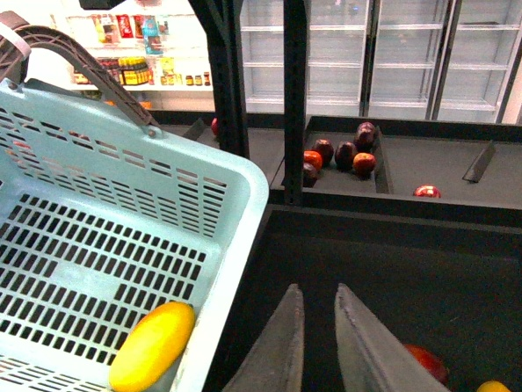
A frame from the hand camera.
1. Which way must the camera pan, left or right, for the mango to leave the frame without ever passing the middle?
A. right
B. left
A
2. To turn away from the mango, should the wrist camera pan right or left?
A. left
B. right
B
